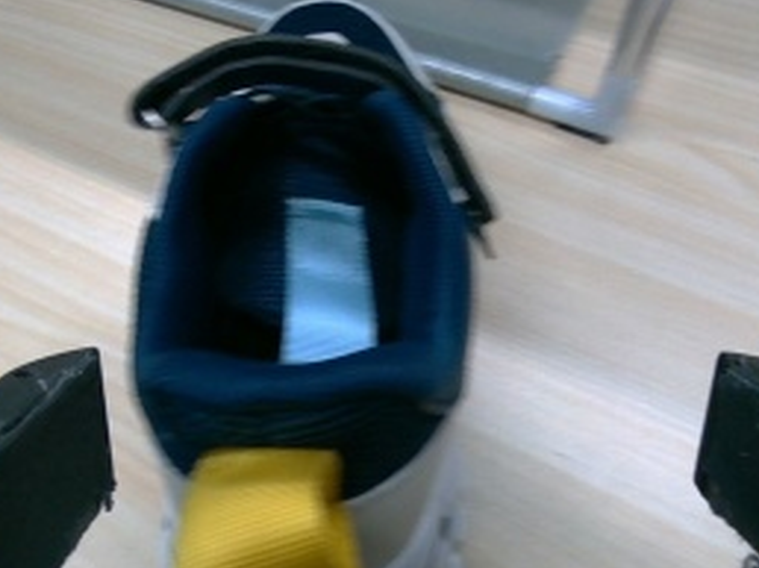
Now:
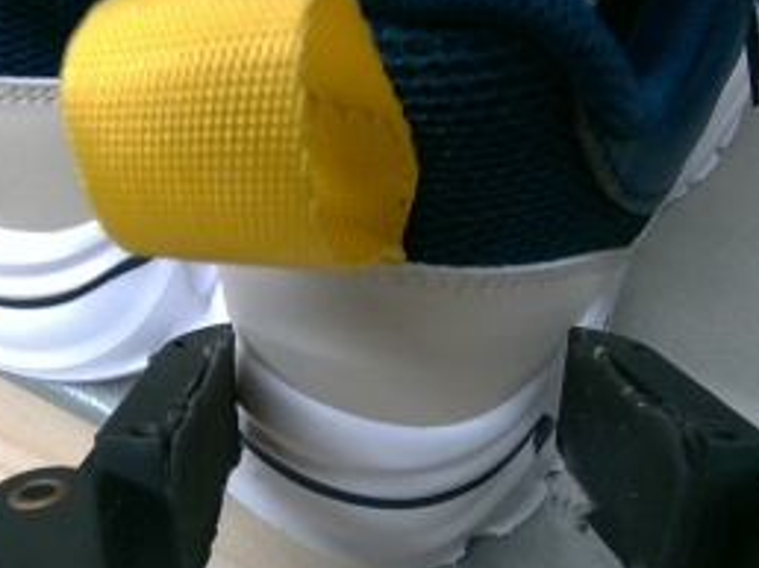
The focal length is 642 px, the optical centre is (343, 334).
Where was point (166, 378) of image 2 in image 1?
on the gripper
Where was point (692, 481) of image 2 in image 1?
on the gripper
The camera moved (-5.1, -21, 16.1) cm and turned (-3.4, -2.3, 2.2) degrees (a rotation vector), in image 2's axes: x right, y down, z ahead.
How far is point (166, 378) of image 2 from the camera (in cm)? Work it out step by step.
Same point in image 1: it moves with the camera, so can't triangulate
Depth by eye ≈ 8.2 cm
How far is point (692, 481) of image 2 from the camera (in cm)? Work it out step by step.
Same point in image 1: it moves with the camera, so can't triangulate
Depth by eye ≈ 6.8 cm
